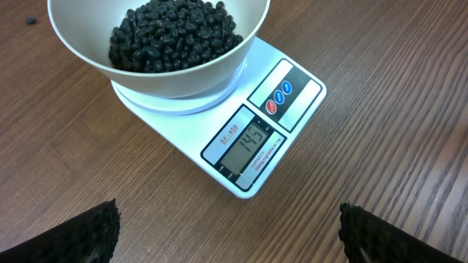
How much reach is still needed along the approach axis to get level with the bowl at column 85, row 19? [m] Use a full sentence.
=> To be level with the bowl at column 85, row 19, the gripper must still advance 0.157m.
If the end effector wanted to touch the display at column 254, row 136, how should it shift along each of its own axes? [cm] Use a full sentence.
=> In the end effector's own frame, reaching the display at column 254, row 136 takes a move of 1.9cm to the right, 3.2cm down and 13.4cm forward.
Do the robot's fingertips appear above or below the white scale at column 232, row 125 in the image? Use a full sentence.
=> In the image, the robot's fingertips are below the white scale at column 232, row 125.
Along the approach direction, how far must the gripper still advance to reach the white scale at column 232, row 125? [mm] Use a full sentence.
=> The axial distance from the jaws to the white scale at column 232, row 125 is 139mm.
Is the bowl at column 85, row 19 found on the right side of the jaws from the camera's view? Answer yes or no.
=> No.
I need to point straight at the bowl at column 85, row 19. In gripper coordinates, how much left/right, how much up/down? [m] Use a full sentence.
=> To center the bowl at column 85, row 19 on the tool axis, the gripper moves 0.130m to the left and 0.071m up.
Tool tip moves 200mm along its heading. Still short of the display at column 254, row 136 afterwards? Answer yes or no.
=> No.
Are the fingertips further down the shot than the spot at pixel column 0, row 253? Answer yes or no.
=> No.
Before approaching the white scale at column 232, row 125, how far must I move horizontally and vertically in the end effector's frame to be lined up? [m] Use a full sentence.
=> The in-plane displacement from the gripper axis to the white scale at column 232, row 125 amounts to 0.001m to the left and 0.023m down.
